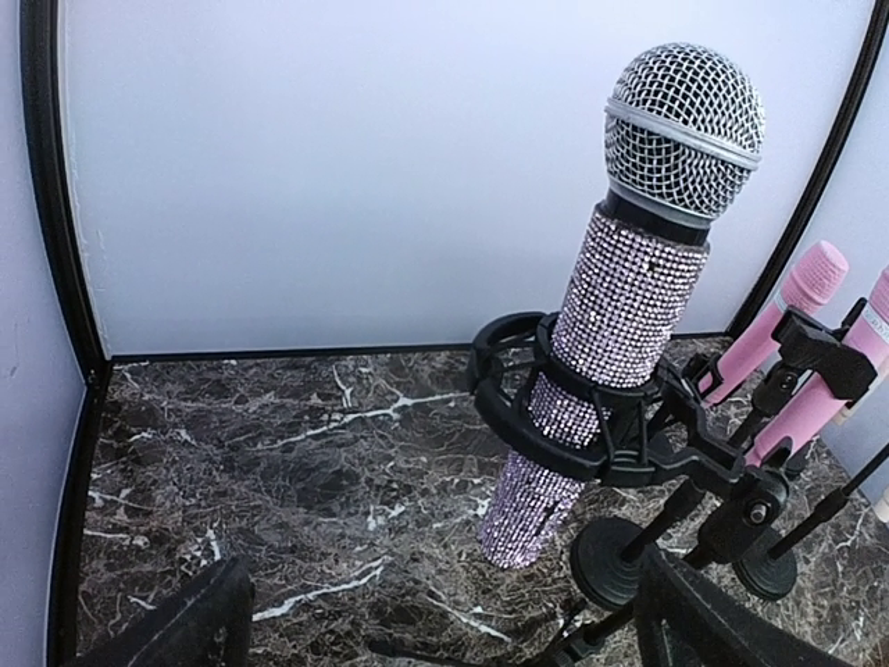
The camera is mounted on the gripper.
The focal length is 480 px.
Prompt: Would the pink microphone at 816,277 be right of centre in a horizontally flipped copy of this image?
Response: no

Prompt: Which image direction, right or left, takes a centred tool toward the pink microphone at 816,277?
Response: right

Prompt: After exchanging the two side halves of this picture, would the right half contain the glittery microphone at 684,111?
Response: no

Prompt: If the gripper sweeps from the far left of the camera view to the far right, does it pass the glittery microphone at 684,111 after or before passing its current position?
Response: after

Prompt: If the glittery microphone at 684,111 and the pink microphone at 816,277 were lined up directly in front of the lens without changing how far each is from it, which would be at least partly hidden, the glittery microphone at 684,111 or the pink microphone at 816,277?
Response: the pink microphone

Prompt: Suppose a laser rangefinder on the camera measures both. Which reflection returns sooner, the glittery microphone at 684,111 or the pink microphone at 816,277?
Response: the glittery microphone

